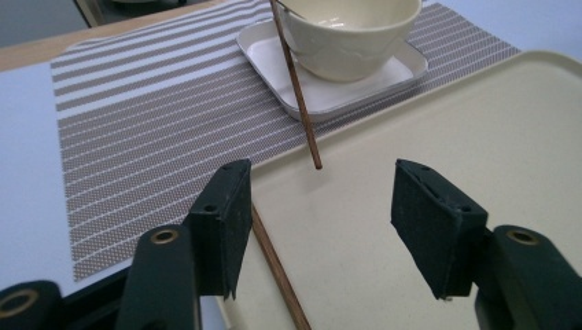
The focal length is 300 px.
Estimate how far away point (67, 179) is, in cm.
21.5
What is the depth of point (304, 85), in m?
0.275
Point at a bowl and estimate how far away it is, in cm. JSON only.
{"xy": [346, 35], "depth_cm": 21.5}
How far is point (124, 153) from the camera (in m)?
0.229
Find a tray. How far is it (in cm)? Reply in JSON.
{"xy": [490, 128], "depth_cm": 24.5}
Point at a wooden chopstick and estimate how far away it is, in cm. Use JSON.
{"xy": [291, 301], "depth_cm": 15.8}
